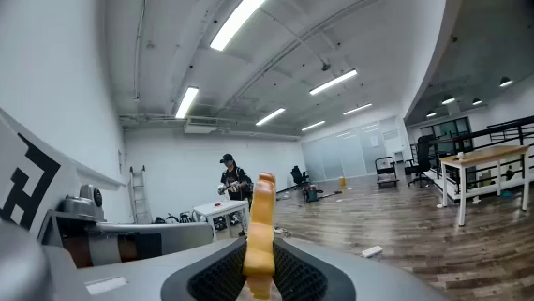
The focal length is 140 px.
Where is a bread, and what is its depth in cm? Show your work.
Position in the image: (260, 224)
Edge pixels: (247, 236), (274, 236)
Apparent size = 274 - 247 = 27 px
Real size ≈ 2.1 cm
Distance from the camera = focal length · real size / apparent size = 140 · 2.1 / 27 = 10.9 cm
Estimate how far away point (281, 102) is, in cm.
510.0
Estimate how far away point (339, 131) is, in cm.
561.9
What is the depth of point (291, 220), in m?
2.80
